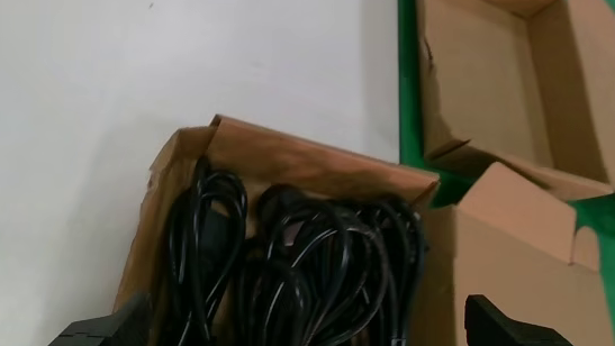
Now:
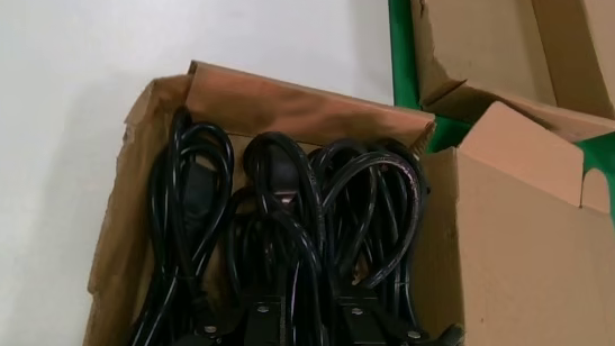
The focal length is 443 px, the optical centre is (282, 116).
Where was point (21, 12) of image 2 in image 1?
[58, 54]
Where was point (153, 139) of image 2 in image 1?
[174, 184]
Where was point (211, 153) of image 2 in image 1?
[227, 200]
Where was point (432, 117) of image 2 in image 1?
[435, 176]
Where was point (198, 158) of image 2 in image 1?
[214, 204]
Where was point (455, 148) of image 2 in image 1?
[455, 206]
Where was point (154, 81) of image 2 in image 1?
[179, 131]
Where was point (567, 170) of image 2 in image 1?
[559, 228]
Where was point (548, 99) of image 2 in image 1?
[545, 158]
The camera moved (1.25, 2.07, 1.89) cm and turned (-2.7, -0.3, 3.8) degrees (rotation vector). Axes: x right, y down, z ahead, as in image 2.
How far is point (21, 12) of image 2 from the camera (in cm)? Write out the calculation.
Same point in image 1: (58, 54)
Lens distortion: small
Corrected for the turn = (58, 54) rotated by (2.7, 0.3, -3.8) degrees = (55, 48)
Disparity in y = 48 - 12 = 36 px
Pixels from centre = 48 - 116 = -68 px
Depth = (focal length · move down - pixels from centre · move ahead) / disparity = (443 · 2.07 - (-68) · 1.89) / 36 = (917.01 - (-128.52)) / 36 = 1045.53 / 36 = 29.0 cm
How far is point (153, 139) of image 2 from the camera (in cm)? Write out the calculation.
Same point in image 1: (174, 184)
Lens distortion: small
Corrected for the turn = (174, 184) rotated by (2.7, 0.3, -3.8) degrees = (181, 170)
Disparity in y = 170 - 139 = 31 px
Pixels from centre = 170 - 116 = 54 px
Depth = (focal length · move down - pixels from centre · move ahead) / disparity = (443 · 2.07 - 54 · 1.89) / 31 = (917.01 - 102.06) / 31 = 814.95 / 31 = 26.3 cm
